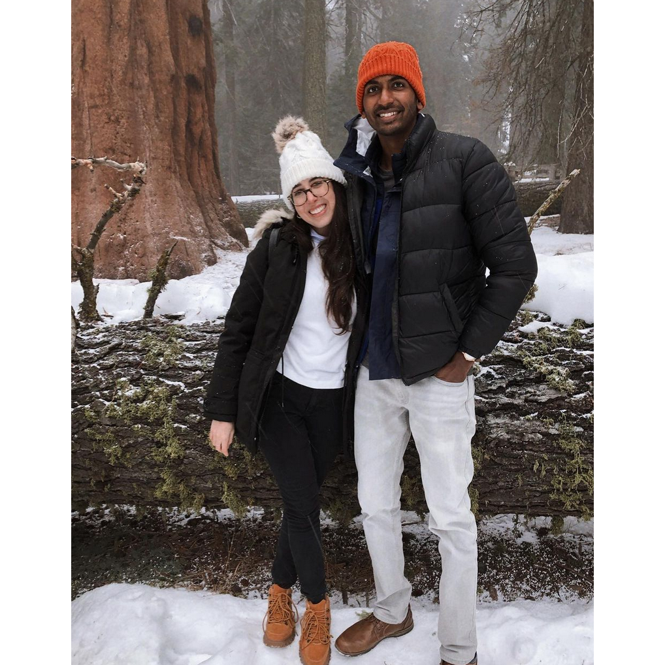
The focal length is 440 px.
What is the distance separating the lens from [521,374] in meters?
2.31

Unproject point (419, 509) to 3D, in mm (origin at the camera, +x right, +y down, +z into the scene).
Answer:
(459, 929, 2312)

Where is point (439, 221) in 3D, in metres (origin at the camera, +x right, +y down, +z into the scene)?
(0.36, -0.38, 1.48)

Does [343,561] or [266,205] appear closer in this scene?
[343,561]

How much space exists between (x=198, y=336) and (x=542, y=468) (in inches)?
80.4

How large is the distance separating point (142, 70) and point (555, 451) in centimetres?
394

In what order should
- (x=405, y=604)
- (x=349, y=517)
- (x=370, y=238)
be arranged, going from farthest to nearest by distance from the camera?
1. (x=349, y=517)
2. (x=405, y=604)
3. (x=370, y=238)

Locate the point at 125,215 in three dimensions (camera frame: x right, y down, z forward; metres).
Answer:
(-1.70, -0.96, 3.60)

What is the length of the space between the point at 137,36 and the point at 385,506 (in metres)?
3.86

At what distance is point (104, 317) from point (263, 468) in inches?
69.0

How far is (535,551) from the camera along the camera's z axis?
2.61 m

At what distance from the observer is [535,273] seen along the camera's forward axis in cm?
150

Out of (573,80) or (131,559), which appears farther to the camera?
(573,80)

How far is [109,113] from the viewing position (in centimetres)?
342

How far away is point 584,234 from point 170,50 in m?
3.67

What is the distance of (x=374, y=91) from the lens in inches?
62.2

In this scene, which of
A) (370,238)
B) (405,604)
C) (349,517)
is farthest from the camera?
(349,517)

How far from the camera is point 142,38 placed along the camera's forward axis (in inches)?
136

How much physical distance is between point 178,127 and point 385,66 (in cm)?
275

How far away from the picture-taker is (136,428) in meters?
2.28

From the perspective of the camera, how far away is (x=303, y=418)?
1.81 m

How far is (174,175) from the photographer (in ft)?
12.2

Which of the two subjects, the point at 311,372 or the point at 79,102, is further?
the point at 79,102
